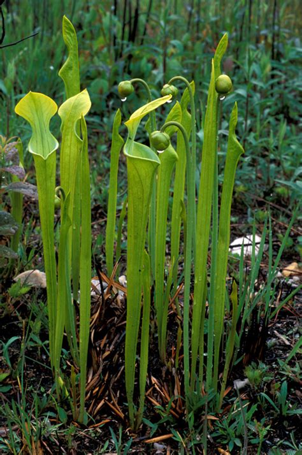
Report the depth value at the plant stem at pixel (187, 250). Give it in inches. Tell me briefly. -> I'd say 39.1 inches.
Would you mind estimating how wide the green pitcher plant at pixel (146, 230) is? Give it in inches. Tell me briefly. -> Around 9.3 inches across.
Tell me the distance between the camera and the green pitcher plant at pixel (146, 230). Give it in inches. Tell me briefly. -> 39.3 inches from the camera.
The green pitcher plant at pixel (146, 230) length? Give it in inches. Answer in a sentence. -> I'd put the green pitcher plant at pixel (146, 230) at 20.5 inches.
